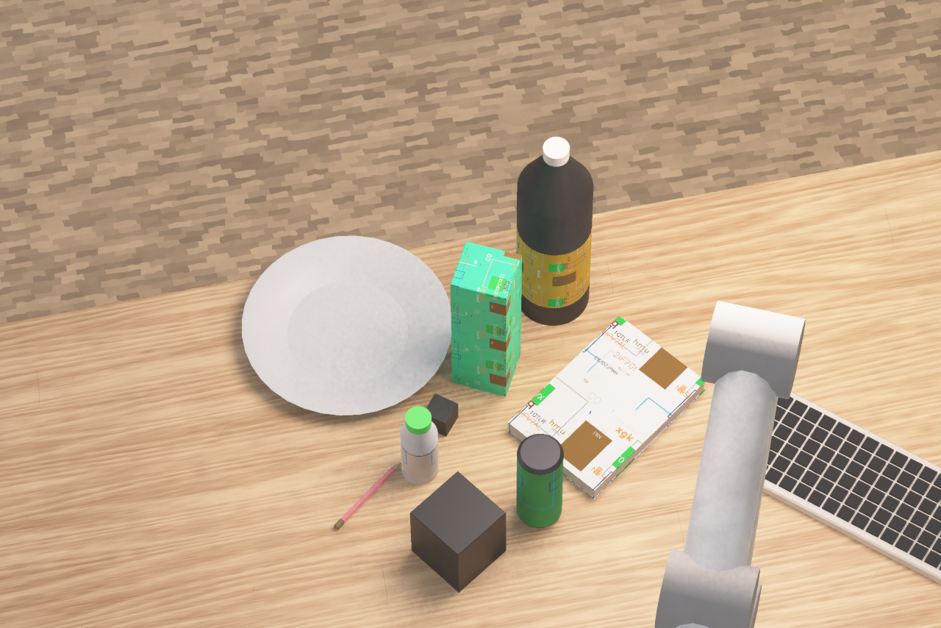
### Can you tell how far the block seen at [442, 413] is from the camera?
Approx. 13.5 feet.

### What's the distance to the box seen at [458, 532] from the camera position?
Approx. 13.0 feet.

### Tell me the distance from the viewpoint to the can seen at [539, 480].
Approx. 13.1 feet.

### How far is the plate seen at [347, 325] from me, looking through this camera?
Approx. 13.8 feet.

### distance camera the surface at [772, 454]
Approx. 13.5 feet.

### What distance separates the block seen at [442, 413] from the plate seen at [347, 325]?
Approx. 0.6 feet.

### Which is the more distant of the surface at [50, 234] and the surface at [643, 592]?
The surface at [50, 234].

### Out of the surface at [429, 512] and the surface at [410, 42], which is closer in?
The surface at [429, 512].

